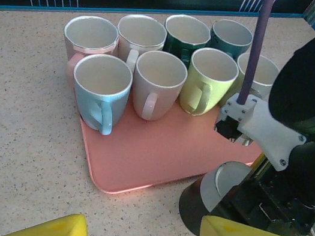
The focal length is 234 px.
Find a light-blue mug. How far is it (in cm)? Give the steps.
Position in the image: (103, 88)
Opposite edges: (89, 127), (108, 55)
Span in pixels = √((108 - 89)² + (127 - 55)²) = 74 px
Physical span ≈ 11.5 cm
Depth = focal length · physical span / span in pixels = 234 · 11.5 / 74 = 36.4 cm
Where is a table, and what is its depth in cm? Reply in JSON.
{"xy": [7, 148], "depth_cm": 35.8}
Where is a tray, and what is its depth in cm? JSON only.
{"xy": [145, 148], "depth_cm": 39.7}
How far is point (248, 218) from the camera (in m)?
0.197
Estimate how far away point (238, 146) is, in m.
0.433
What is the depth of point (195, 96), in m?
0.402
